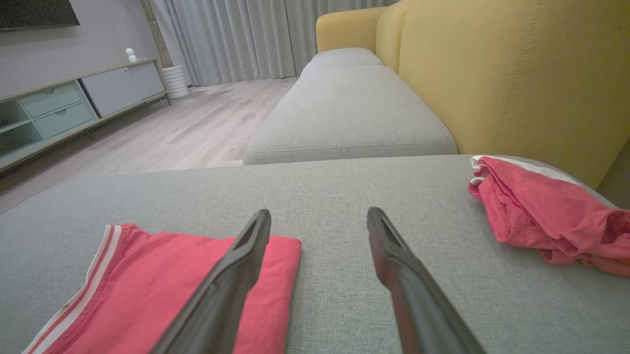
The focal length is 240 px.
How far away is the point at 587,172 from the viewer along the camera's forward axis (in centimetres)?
50.0

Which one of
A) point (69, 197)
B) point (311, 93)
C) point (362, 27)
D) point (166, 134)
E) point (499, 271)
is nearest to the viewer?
point (499, 271)

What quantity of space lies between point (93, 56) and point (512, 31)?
10.301 ft

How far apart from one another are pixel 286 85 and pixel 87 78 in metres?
1.87

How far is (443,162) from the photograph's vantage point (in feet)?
1.35

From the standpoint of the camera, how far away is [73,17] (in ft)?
6.25

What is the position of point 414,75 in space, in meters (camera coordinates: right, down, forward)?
(0.433, -0.531, 1.050)

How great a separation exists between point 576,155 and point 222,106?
2.58m

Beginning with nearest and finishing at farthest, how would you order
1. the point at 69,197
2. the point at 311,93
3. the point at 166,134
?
1. the point at 69,197
2. the point at 311,93
3. the point at 166,134

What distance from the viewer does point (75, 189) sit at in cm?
48.0

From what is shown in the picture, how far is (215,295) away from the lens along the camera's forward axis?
67 mm

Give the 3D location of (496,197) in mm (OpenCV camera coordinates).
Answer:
(191, 1, 252)

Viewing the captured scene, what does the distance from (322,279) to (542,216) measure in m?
0.21

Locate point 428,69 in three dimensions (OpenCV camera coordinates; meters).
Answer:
(0.401, -0.453, 0.847)

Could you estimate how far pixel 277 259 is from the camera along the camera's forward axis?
0.23 meters

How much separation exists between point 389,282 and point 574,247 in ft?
0.75

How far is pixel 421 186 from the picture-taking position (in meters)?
0.34

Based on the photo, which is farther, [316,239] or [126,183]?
[126,183]

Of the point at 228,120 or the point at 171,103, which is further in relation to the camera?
the point at 171,103

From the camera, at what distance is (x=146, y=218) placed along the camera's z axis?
0.34 meters

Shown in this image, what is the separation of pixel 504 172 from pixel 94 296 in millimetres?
431

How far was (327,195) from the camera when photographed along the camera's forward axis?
0.34 m

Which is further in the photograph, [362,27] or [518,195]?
[362,27]
